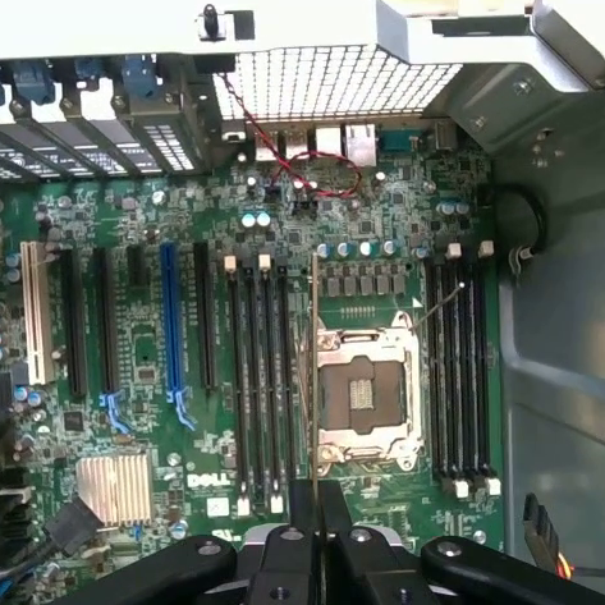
**Question:** Check whether the silver heat sink located at x=114, y=487 measures more than 6.3 centimetres from side to side.
**Answer:** No.

**Question:** Please tell me the depth of the silver heat sink located at x=114, y=487 as seen from the camera. Round it. Write numbers in words.
**Answer:** Thirty-two centimetres.

